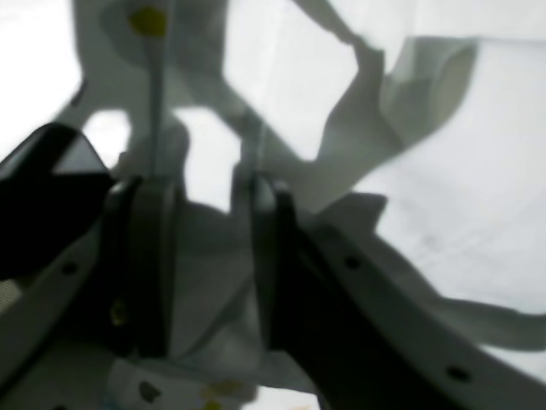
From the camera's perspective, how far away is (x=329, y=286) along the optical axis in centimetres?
7.7

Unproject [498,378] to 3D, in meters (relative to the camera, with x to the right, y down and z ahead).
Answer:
(0.028, 0.022, 0.058)

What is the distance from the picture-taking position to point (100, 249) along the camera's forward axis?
0.08m

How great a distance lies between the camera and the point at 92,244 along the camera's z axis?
8.1 cm

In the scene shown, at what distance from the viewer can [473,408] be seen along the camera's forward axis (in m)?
0.05

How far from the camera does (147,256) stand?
0.08m

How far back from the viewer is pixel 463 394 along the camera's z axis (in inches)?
2.14

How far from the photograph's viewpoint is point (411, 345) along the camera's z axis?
2.45 inches

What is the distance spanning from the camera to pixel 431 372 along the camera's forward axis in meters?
0.06

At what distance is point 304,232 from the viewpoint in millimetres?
90
